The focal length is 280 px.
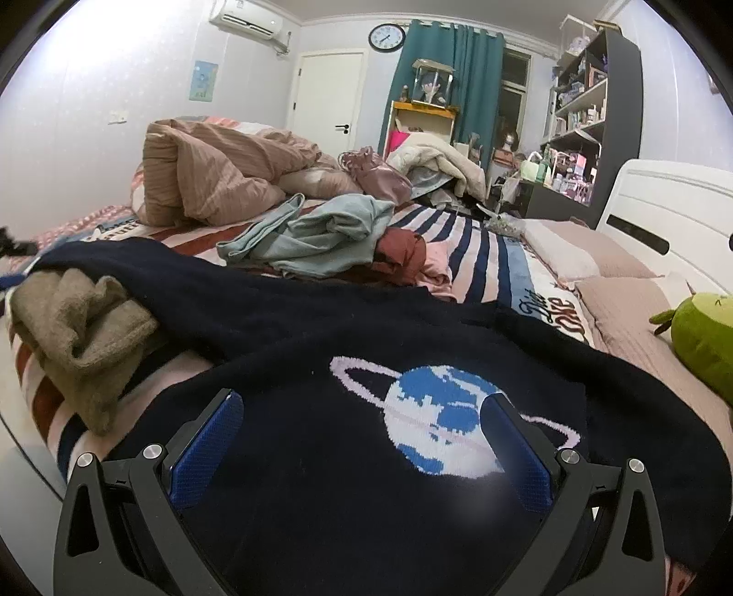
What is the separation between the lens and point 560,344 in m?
0.303

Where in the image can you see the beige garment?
[78, 330]

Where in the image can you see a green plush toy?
(701, 339)

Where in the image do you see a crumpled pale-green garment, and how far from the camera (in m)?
[320,238], 0.409 m

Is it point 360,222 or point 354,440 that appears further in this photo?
point 360,222

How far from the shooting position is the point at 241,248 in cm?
43.2

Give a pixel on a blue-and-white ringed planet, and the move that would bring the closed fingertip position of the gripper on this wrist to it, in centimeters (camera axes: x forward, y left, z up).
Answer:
(412,412), offset (10.9, -4.5, -5.4)

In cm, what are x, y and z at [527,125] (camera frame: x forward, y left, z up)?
(203.7, -170.6, 189.9)

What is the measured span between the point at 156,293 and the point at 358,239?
0.276 metres

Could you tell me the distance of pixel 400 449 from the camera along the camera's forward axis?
0.661 feet

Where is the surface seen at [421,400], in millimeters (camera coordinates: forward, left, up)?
(253, -58, -84)

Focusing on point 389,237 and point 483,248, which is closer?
point 389,237

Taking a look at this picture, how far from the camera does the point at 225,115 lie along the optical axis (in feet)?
6.767

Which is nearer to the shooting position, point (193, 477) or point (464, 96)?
point (193, 477)

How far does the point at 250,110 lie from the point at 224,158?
2669 millimetres

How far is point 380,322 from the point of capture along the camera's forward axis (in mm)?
327

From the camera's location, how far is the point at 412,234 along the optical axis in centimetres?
48.4

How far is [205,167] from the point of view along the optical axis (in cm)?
50.1

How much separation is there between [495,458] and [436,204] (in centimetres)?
177.9

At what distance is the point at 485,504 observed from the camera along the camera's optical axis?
157mm

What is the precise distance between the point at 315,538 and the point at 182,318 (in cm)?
22.2
